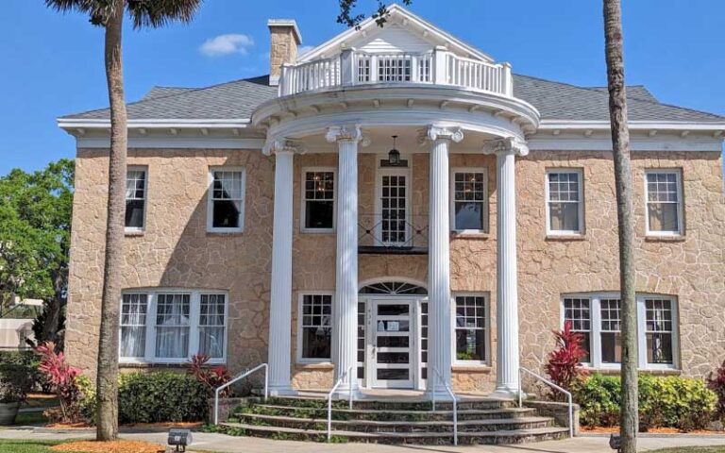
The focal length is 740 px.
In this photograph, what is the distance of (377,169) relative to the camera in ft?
65.8

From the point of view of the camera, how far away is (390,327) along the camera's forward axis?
1969 centimetres

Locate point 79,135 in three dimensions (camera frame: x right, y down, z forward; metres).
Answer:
(-7.76, -2.50, 20.27)

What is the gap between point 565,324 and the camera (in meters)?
17.8

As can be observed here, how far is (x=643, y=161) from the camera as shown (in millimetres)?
19641

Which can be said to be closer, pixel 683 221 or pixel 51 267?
pixel 683 221

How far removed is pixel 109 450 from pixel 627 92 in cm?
1861

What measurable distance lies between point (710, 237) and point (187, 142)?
46.6 ft

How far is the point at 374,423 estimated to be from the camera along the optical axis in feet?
49.5

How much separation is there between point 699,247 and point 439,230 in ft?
24.9

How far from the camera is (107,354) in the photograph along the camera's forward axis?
13.4 metres

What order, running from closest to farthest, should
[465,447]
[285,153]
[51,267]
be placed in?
[465,447] < [285,153] < [51,267]

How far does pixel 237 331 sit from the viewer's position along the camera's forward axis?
19625mm

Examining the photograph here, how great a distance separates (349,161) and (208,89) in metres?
8.15

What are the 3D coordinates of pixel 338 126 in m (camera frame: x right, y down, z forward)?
(-0.56, -2.31, 17.14)

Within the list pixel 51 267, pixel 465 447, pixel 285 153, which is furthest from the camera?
pixel 51 267

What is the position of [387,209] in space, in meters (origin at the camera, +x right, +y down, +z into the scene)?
(0.68, -0.45, 20.05)

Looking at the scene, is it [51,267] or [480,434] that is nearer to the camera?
[480,434]

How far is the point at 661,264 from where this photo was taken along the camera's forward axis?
19.4 m

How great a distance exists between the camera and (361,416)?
50.7 ft

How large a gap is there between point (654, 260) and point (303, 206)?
9.42 metres

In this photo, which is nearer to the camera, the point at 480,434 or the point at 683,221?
the point at 480,434

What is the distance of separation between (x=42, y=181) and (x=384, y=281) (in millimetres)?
22489
